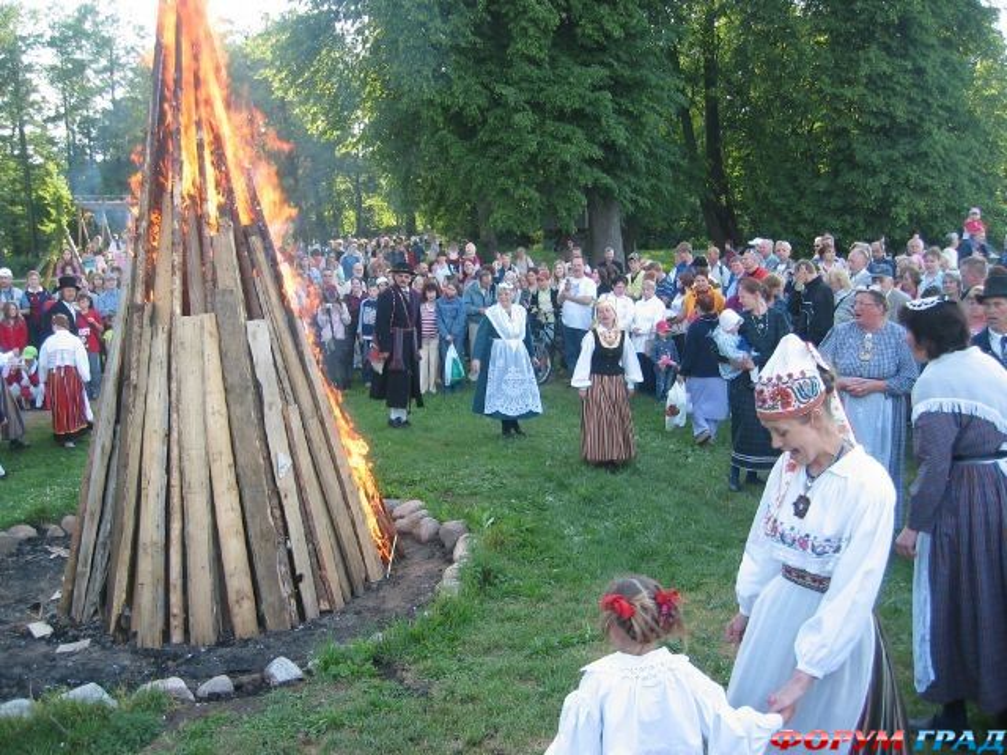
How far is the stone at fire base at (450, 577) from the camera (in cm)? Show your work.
Opposite edges: (450, 564), (450, 595)
True size ≈ 22.3 cm
Apparent size = 595 − 564 = 31 px
Focal length ≈ 1000 px
Depth = focal length × true size / apparent size = 1000 × 22.3 / 31 = 719.4 cm
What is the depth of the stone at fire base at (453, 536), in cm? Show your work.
Opposite edges: (462, 520), (442, 545)
True size ≈ 27.8 cm
Apparent size = √((462 − 442)² + (545 − 520)²) = 32 px
Depth = focal length × true size / apparent size = 1000 × 27.8 / 32 = 868.8 cm
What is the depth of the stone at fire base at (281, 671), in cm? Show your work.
Opposite edges: (264, 673), (304, 673)
True size ≈ 24.2 cm
Apparent size = 304 − 264 = 40 px
Depth = focal length × true size / apparent size = 1000 × 24.2 / 40 = 605.0 cm
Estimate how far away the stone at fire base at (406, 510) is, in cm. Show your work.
Opposite edges: (391, 514), (422, 501)
True size ≈ 31.8 cm
Apparent size = √((422 − 391)² + (514 − 501)²) = 34 px
Depth = focal length × true size / apparent size = 1000 × 31.8 / 34 = 935.3 cm
